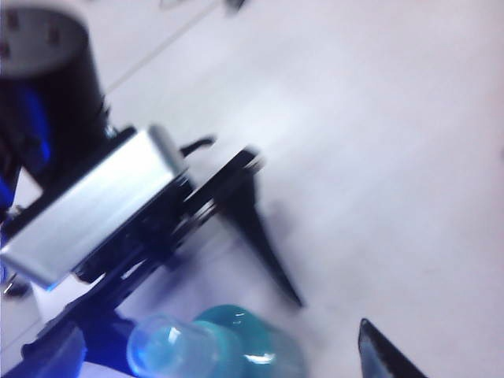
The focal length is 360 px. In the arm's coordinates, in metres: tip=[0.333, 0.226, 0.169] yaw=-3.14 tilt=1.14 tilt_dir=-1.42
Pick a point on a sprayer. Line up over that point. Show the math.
Sprayer: pixel (256, 346)
Where the gripper would land: (315, 376)
Gap right in the image ≈ -0.012 m
Gap up in the image ≈ 0.005 m
Image right, in the arm's axes = (cos(yaw), sin(yaw)) = (cos(-3.14), sin(-3.14)) = (-1.000, -0.002)
Image up, in the arm's axes = (-sin(yaw), cos(yaw)) = (0.002, -1.000)
Move = gap right · image right + gap up · image up = -0.012 · (-1.000, -0.002) + 0.005 · (0.002, -1.000) = (0.012, -0.005) m
Goal = tip + move = (0.333, 0.226) + (0.012, -0.005) = (0.345, 0.221) m
Length of the move = √(0.012² + (-0.005)²) = 0.013 m
Lined up before the move (within 0.02 m)? 0.013 < 0.02, so yes
